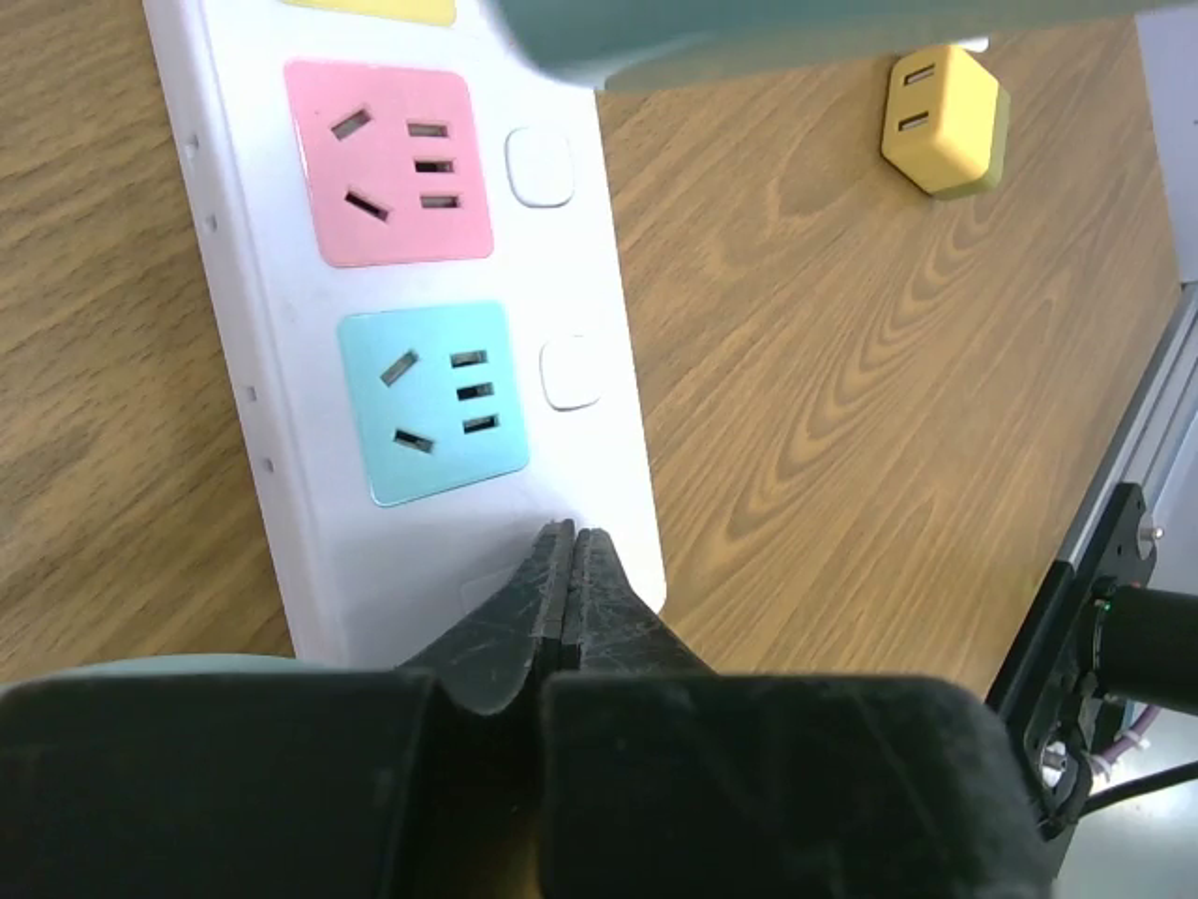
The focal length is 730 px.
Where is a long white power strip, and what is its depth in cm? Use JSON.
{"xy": [397, 188], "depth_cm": 12.7}
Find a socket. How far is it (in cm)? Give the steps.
Location: (431, 373)
Endpoints: (419, 309), (452, 490)
Size in pixels = √((452 − 419)² + (490 − 309)²) = 184 px
Real size ≈ 3.3 cm
Distance = focal length × real size ÷ size in pixels = 730 × 3.3 ÷ 184 = 13.1 cm
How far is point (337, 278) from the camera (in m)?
0.122
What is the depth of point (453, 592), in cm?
13.7
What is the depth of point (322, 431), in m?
0.121
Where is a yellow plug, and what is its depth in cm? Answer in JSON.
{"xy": [946, 107], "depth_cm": 25.4}
